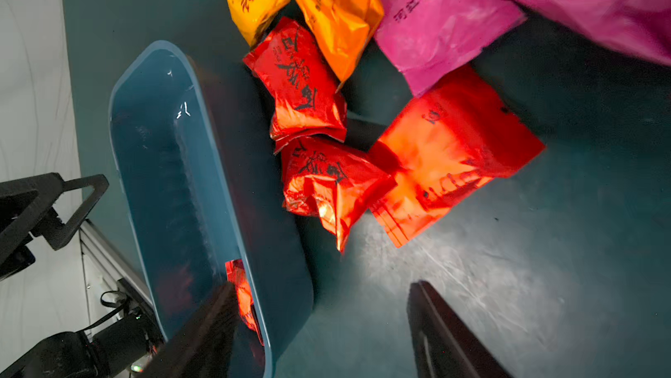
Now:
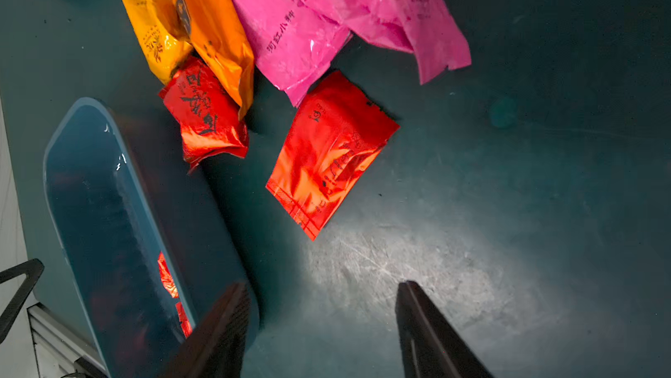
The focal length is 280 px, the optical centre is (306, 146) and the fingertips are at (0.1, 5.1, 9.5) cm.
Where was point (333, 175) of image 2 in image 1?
[441, 189]
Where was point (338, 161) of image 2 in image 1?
[454, 177]
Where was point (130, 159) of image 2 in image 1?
[209, 121]
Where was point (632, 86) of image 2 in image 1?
out of view
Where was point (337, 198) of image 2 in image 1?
[439, 213]
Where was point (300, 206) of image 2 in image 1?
[387, 208]
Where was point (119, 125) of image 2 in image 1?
[201, 81]
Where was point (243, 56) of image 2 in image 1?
[369, 10]
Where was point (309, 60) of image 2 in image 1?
[448, 40]
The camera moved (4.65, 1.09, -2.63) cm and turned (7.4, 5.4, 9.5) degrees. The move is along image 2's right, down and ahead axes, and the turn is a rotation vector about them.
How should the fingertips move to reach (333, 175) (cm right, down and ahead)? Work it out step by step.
Same point in image 1: (441, 189)
Lens distortion: small
Corrected for the turn = (441, 189) rotated by (-7.4, -5.4, -9.5) degrees = (421, 204)
Shift in x = 421 - 333 = 88 px
Pixels from centre = 421 - 306 = 115 px
Depth = (focal length · move right - pixels from centre · move ahead) / shift = (280 · 4.65 - 115 · (-2.63)) / 88 = (1302 - (-302.45)) / 88 = 1604.45 / 88 = 18.2 cm
Right of the camera ≈ 1.8 cm
Down from the camera ≈ 1.7 cm
From the fingertips = (right, down, depth) - fingertips = (1.8, 1.7, 18.2) - (0.1, 5.1, 9.5) = (1.7, -3.4, 8.7) cm
Between the fingers? no
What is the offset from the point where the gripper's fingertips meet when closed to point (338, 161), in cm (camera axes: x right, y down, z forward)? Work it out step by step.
Same point in image 1: (454, 177)
Lens distortion: small
Corrected for the turn = (454, 177) rotated by (-7.4, -5.4, -9.5) degrees = (430, 190)
Shift in x = 430 - 338 = 92 px
Pixels from centre = 430 - 306 = 124 px
Depth = (focal length · move right - pixels from centre · move ahead) / shift = (280 · 4.65 - 124 · (-2.63)) / 92 = (1302 - (-326.12)) / 92 = 1628.12 / 92 = 17.7 cm
Right of the camera = (x - centre x) · depth / focal length = (338 - 306) · 17.7 / 280 = 2.0 cm
Down from the camera = (y - centre y) · depth / focal length = (161 - 146) · 17.7 / 280 = 0.9 cm
From the fingertips = (right, down, depth) - fingertips = (2.0, 0.9, 17.7) - (0.1, 5.1, 9.5) = (1.9, -4.2, 8.2) cm
Between the fingers? no
